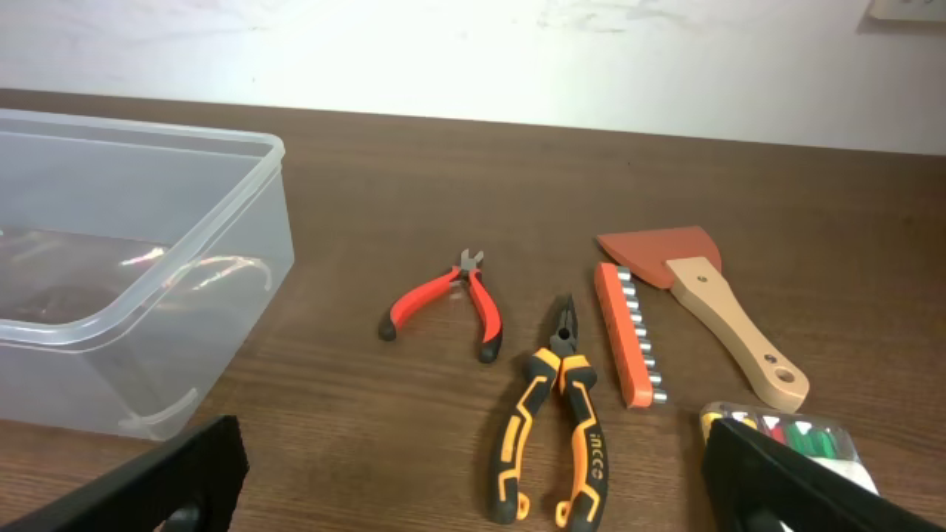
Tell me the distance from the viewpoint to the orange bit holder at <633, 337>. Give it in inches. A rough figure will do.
Approx. 12 inches
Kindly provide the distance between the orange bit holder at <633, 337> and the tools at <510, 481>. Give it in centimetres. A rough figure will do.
Approx. 13 centimetres
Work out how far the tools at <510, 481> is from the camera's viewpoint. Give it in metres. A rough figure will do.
Approx. 0.22 metres
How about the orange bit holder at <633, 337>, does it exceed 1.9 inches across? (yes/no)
No
